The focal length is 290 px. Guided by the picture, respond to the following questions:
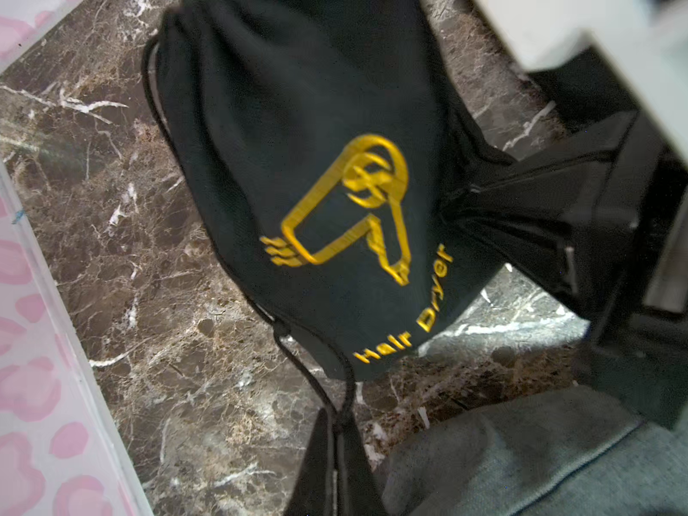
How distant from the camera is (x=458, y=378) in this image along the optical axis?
0.757 ft

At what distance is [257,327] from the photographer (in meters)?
0.25

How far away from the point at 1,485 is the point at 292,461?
26.0 centimetres

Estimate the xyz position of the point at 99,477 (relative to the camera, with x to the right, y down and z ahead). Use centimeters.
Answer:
(-27.1, 22.8, 30.9)

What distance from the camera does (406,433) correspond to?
236 millimetres

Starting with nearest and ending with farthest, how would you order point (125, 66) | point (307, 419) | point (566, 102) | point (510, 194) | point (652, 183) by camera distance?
1. point (652, 183)
2. point (510, 194)
3. point (566, 102)
4. point (307, 419)
5. point (125, 66)

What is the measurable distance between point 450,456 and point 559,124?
0.750 ft

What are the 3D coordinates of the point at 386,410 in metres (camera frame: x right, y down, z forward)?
(0.034, 0.117, 0.238)

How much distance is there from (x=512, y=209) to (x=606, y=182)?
0.03m

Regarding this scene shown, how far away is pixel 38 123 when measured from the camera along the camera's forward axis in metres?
0.28

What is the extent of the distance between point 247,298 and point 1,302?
0.947 ft

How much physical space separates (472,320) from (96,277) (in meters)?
0.35

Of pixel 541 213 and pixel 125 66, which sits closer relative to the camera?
pixel 541 213

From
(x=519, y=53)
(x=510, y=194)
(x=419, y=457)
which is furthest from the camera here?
(x=419, y=457)

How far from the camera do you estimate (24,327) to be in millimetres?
307

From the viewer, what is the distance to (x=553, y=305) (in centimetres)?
22.2

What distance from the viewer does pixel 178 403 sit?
0.26 m

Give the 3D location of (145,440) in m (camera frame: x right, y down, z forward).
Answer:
(-0.190, 0.163, 0.269)

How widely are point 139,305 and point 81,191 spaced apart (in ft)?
0.40

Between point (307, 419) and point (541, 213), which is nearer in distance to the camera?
point (541, 213)

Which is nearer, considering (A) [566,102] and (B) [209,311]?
(A) [566,102]

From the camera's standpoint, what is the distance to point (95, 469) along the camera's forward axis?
1.012 ft

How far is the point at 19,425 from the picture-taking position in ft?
0.89
